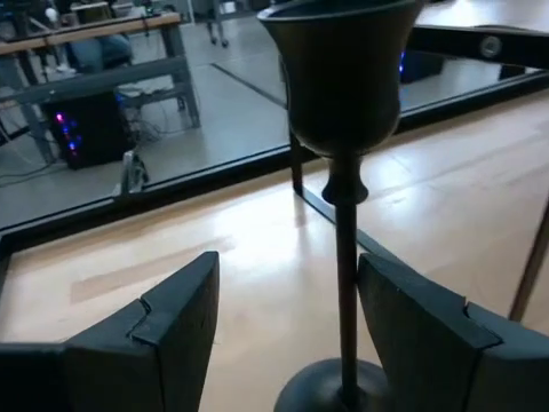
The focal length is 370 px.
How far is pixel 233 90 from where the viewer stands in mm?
3636

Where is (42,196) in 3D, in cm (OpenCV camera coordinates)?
(-140.2, -5.9, 215.0)

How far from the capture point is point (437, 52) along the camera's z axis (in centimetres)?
16.7

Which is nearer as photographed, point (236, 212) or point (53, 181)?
point (236, 212)

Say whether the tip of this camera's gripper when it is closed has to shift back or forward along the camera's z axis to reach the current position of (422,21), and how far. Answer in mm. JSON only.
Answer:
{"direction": "forward", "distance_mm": 68}

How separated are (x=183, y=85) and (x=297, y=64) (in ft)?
9.702

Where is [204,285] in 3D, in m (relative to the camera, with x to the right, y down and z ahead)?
(-0.016, 0.018, 0.084)

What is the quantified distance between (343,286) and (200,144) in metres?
2.614

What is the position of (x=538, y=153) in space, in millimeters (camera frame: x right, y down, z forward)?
(245, -49, 358)

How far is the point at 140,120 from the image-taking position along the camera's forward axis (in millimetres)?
2808

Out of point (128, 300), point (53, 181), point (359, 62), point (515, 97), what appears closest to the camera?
point (359, 62)

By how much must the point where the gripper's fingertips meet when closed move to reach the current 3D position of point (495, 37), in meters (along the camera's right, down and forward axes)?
(0.079, -0.083, 0.033)

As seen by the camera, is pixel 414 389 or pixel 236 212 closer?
pixel 414 389

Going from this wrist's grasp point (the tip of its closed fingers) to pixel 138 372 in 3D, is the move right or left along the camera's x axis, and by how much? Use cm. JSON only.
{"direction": "left", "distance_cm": 2.2}

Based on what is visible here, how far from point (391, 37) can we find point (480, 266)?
22.0 cm

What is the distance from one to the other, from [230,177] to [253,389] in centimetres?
21.5

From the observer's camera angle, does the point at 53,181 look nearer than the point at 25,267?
No

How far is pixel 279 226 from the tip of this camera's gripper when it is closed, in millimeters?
191

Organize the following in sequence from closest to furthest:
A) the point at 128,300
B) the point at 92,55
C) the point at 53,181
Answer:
the point at 128,300, the point at 53,181, the point at 92,55

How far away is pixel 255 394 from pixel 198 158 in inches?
91.82

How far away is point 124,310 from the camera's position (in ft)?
0.225

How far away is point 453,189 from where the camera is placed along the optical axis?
0.322m

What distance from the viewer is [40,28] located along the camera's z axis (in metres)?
2.468

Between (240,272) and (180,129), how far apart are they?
2.822m

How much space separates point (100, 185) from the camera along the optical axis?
2202 millimetres

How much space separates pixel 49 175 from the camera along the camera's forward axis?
7.874 feet

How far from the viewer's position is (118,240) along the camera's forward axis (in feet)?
0.990
